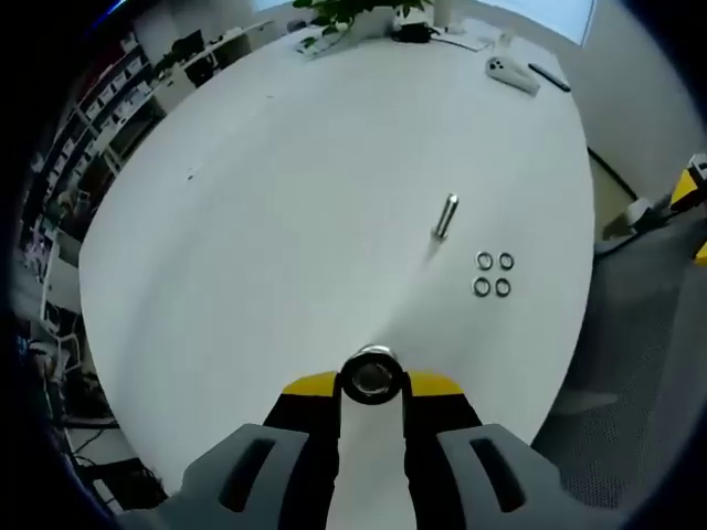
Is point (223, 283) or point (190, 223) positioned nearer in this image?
point (223, 283)

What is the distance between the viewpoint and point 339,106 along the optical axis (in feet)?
1.02

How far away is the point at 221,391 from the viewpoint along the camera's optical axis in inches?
7.38

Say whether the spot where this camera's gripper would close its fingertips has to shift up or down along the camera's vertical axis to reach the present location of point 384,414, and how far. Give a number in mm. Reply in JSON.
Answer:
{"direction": "down", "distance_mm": 74}

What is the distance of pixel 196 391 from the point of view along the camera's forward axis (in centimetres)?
18.7

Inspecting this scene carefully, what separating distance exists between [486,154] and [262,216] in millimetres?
297

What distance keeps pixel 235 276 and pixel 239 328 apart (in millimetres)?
57

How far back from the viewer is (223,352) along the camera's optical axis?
201 mm

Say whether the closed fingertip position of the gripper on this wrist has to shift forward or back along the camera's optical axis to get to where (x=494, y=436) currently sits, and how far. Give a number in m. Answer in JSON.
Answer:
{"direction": "back", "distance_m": 0.075}

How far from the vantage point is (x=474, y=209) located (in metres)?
0.23

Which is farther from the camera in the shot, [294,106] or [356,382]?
[294,106]

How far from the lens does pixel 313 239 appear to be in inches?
9.14

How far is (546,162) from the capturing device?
252 millimetres

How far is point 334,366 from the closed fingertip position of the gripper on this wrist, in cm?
8.0

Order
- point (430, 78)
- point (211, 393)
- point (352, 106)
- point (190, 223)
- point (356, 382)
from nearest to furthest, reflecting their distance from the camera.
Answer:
point (356, 382) → point (211, 393) → point (190, 223) → point (352, 106) → point (430, 78)

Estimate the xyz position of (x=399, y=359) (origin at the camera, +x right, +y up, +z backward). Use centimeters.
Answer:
(2.6, -7.6, -19.0)

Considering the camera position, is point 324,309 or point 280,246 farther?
point 280,246

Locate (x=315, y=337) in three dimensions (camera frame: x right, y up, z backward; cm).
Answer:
(-4.8, -6.0, -20.1)

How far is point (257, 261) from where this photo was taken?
230mm

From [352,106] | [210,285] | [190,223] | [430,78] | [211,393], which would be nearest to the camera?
[211,393]

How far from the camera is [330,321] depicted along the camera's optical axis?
205mm

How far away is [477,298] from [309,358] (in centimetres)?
16.3

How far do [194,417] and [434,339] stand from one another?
0.936 ft

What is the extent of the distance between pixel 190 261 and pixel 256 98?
14.82 inches

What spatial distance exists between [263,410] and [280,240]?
0.577 feet

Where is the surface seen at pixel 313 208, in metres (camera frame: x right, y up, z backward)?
(-0.060, 0.068, -0.245)

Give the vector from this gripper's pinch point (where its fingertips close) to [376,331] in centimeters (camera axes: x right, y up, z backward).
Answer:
(0.9, -0.3, -7.5)
